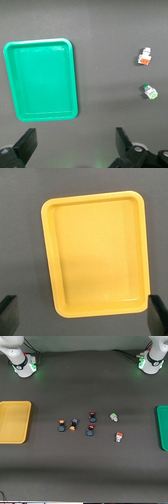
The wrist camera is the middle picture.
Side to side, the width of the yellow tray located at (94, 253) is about 10 inches.
